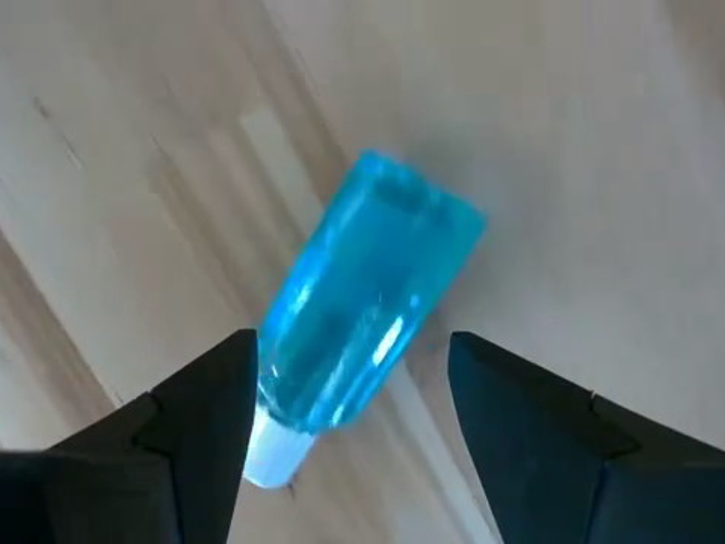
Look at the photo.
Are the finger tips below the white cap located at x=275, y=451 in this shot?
No.
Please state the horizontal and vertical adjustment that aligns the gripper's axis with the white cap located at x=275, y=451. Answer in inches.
The sideways and vertical offset from the gripper's axis to the white cap located at x=275, y=451 is 0.7in left and 1.3in down.
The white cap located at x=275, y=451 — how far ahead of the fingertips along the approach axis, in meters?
Something like 0.011m.
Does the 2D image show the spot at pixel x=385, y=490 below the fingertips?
Yes.
